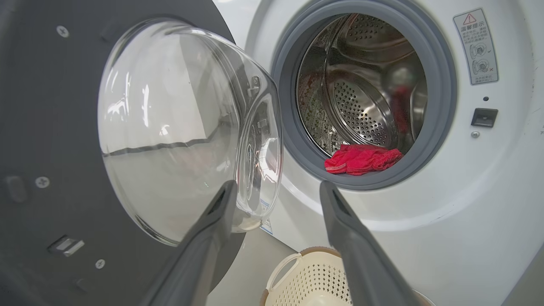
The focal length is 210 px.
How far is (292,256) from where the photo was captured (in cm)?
48.3

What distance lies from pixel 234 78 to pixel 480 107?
1.015 feet

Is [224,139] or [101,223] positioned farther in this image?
[224,139]

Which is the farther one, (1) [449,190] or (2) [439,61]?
(1) [449,190]

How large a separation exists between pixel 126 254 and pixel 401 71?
729 millimetres

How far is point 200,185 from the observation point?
24.1 centimetres

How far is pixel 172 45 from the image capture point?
219 mm

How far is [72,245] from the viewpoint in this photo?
0.140 meters

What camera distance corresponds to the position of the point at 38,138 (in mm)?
125

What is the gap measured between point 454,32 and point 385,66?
42.0 cm

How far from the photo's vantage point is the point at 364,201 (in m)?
0.413

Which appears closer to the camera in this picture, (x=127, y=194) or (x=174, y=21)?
(x=127, y=194)

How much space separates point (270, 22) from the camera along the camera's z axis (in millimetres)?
395

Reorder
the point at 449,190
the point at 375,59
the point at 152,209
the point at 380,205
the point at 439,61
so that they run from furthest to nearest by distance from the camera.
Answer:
the point at 375,59 > the point at 380,205 > the point at 449,190 > the point at 439,61 > the point at 152,209

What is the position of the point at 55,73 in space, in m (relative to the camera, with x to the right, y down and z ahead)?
(-0.145, -0.065, 0.132)

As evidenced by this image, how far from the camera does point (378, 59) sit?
60.6 centimetres

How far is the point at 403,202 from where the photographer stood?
14.00 inches

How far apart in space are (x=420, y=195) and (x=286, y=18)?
0.384 metres

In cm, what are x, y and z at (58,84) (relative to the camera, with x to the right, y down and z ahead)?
(-14.5, -5.8, 13.4)

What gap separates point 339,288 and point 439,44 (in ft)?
1.730

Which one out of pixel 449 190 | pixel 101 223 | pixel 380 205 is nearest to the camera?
pixel 101 223

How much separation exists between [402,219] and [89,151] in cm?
44.0

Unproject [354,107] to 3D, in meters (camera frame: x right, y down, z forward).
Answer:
(0.295, -0.221, 0.732)
